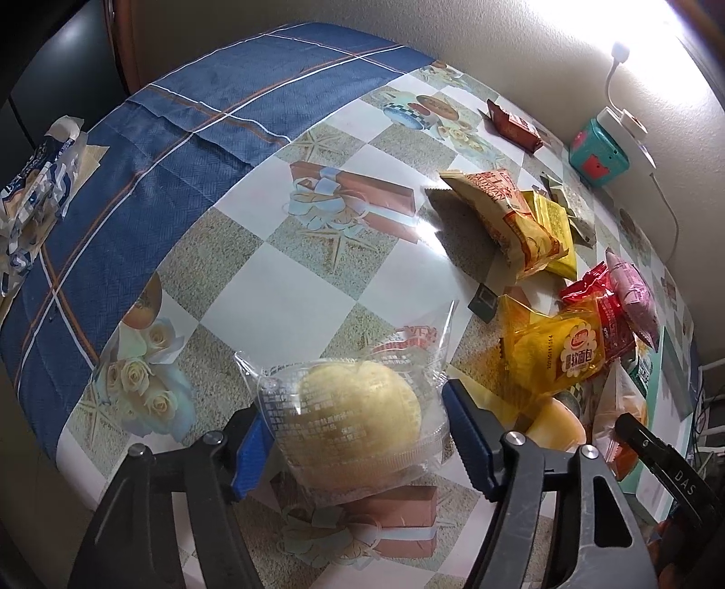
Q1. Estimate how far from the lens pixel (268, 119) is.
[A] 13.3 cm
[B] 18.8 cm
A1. B

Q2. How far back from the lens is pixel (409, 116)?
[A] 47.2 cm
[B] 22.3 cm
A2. B

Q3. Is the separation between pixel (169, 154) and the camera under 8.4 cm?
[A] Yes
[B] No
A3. B

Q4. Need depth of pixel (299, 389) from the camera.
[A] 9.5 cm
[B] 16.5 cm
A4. A

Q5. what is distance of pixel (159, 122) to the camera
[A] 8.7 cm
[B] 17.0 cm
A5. B

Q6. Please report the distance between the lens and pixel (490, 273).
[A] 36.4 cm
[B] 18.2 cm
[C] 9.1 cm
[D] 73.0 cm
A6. B

